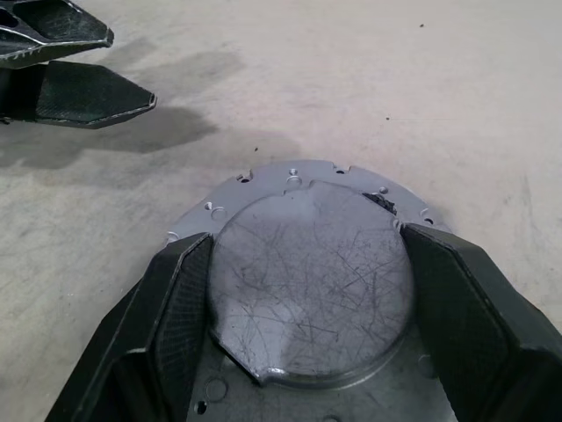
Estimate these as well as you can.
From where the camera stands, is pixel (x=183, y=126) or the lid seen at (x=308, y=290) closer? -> lid seen at (x=308, y=290)
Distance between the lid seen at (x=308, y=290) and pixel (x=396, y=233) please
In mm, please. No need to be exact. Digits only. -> 32
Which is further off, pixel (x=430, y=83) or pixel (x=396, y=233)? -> pixel (x=430, y=83)
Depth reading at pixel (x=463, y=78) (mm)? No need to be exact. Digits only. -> 197
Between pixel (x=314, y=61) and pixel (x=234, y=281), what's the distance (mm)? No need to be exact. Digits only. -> 176
